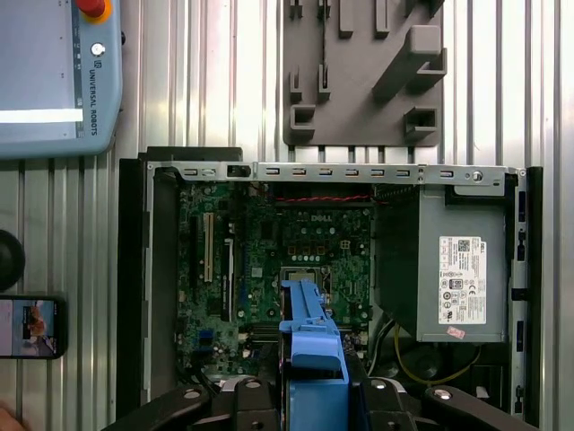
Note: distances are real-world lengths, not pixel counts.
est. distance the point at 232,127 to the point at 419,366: 39.4 cm.
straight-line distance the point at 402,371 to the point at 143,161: 39.4 cm.
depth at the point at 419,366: 45.4 cm.
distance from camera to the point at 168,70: 46.7 cm.
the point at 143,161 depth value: 29.8 cm.
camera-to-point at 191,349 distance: 44.6 cm.
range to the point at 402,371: 45.2 cm.
